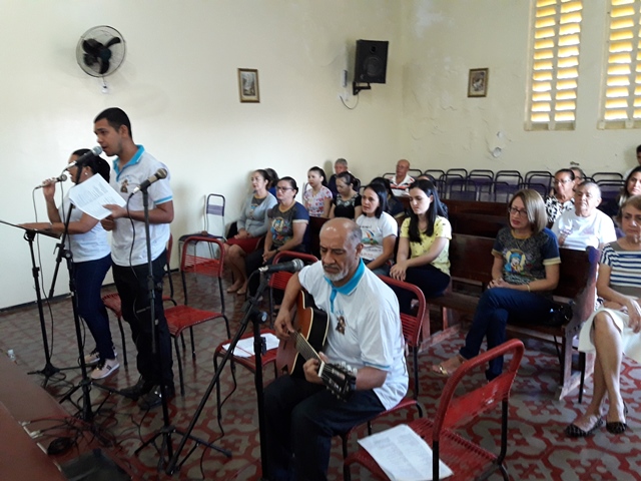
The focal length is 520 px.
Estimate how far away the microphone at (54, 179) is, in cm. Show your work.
Opposite edges: (35, 189), (67, 175)
True span parallel to the image plane ≈ 23.0 cm
Span in pixels = √((67 - 35)² + (189 - 175)²) = 35 px
Distance from the camera = focal length × true span / span in pixels = 520 × 23.0 / 35 = 341.7 cm
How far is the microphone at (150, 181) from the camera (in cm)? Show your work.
Opposite edges: (131, 192), (167, 171)
True span parallel to the image plane ≈ 20.2 cm
Span in pixels = √((167 - 131)² + (192 - 171)²) = 42 px
Distance from the camera = focal length × true span / span in pixels = 520 × 20.2 / 42 = 250.1 cm
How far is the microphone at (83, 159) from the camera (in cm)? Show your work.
Opposite edges: (63, 170), (101, 147)
True span parallel to the image plane ≈ 22.5 cm
Span in pixels = √((101 - 63)² + (170 - 147)²) = 44 px
Distance from the camera = focal length × true span / span in pixels = 520 × 22.5 / 44 = 265.9 cm
